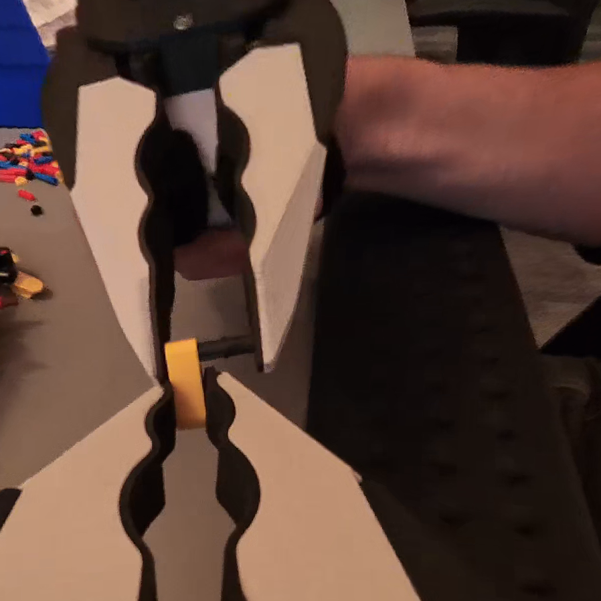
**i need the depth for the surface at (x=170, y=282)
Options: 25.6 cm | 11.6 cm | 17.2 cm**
17.2 cm

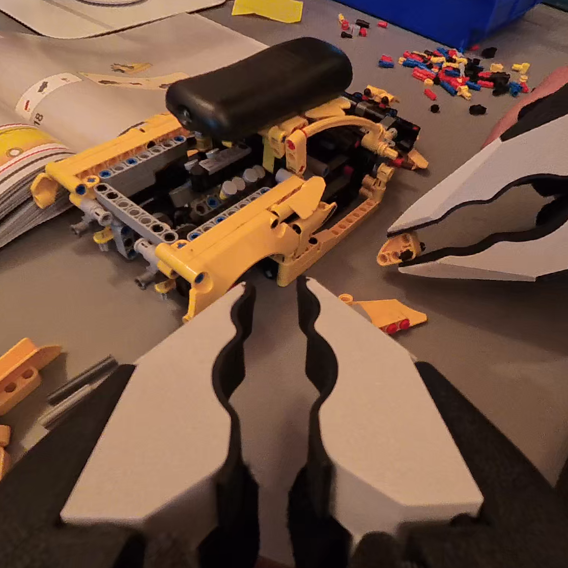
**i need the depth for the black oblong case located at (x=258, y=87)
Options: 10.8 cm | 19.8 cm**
19.8 cm

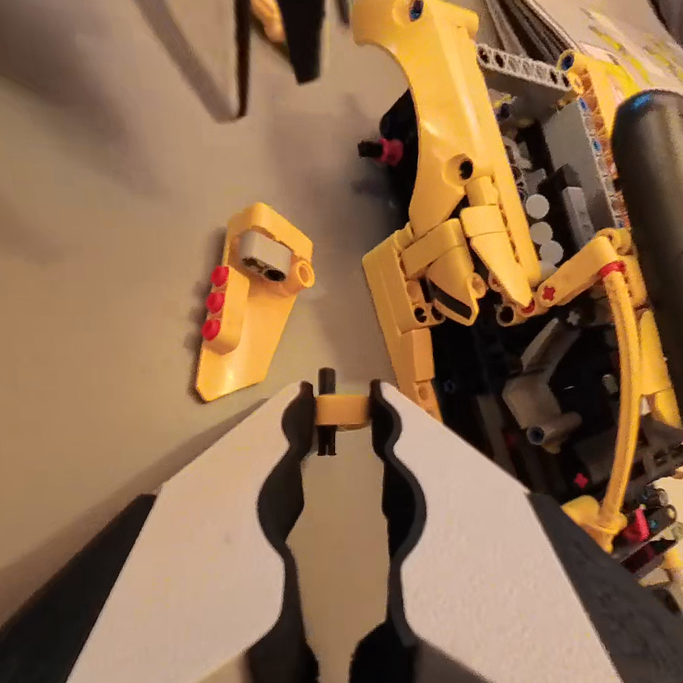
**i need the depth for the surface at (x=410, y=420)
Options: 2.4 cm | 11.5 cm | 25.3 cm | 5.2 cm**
11.5 cm

